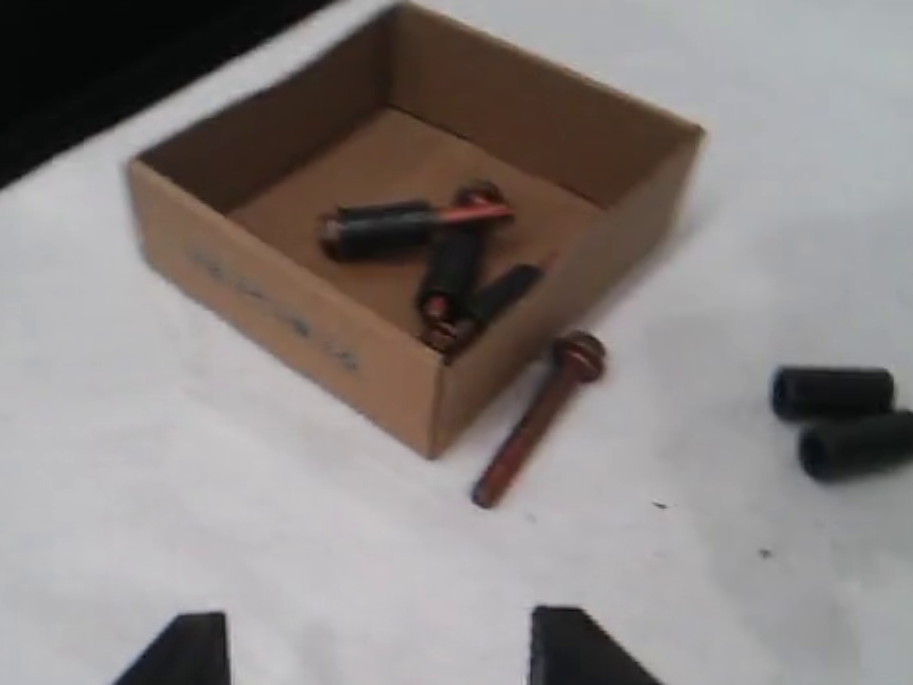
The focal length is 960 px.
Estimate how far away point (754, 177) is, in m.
0.408
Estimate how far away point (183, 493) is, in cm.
31.1
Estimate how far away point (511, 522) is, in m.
0.304
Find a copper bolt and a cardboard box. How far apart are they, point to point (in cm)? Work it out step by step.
Copper bolt: at (529, 425), depth ≈ 31.8 cm
Cardboard box: at (327, 340), depth ≈ 31.5 cm
Difference across the image ≈ 7.3 cm
Depth difference = 31.8 − 31.5 = 0.3 cm
Distance = √(difference across the image² + depth difference²) = √(7.3² + 0.3²) = 7.3 cm
